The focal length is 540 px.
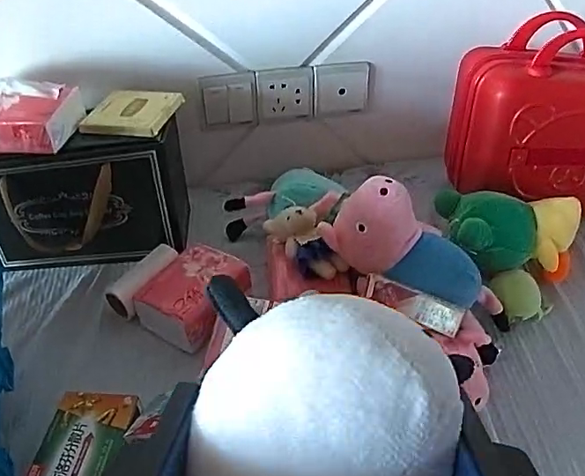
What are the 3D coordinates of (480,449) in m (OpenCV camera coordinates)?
(0.035, 0.040, 0.092)

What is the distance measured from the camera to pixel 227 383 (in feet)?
0.350

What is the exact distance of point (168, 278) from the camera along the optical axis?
0.603 m

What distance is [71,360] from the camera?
568 millimetres

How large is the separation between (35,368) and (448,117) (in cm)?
69.4

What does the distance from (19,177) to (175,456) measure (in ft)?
1.936

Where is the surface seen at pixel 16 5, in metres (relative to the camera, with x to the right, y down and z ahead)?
(-0.358, -0.301, 0.591)

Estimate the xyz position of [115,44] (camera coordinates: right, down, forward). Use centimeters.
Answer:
(-23.4, -25.7, 66.1)

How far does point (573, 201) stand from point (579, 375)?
228 millimetres

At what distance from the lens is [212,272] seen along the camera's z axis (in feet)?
1.991

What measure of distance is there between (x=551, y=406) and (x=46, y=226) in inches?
24.86

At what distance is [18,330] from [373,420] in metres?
0.623

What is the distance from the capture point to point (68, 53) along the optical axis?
65.0 cm

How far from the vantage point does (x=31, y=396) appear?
0.531 m

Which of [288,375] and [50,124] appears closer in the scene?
[288,375]

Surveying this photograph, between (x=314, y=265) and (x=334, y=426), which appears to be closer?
(x=334, y=426)

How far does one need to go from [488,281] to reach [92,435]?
0.465 meters

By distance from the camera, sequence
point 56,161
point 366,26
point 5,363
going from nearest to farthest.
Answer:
point 5,363, point 56,161, point 366,26

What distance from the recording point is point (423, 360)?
106 mm

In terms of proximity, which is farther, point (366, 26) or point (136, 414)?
point (366, 26)

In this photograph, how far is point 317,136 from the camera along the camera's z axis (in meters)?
0.813

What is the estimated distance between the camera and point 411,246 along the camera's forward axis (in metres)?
0.541

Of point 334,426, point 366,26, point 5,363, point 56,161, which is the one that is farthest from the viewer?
point 366,26
